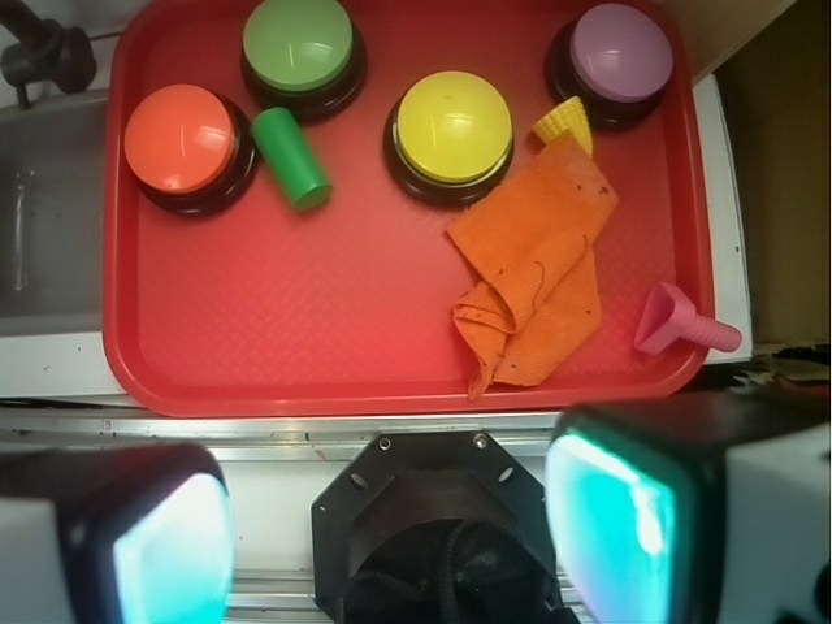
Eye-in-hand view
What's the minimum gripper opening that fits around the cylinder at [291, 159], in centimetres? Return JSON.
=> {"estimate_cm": 2.9}
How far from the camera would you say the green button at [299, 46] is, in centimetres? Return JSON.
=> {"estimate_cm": 26.0}
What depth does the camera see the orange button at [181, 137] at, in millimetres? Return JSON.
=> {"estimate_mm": 258}
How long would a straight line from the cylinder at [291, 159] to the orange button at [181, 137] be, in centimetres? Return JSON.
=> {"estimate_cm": 7.1}
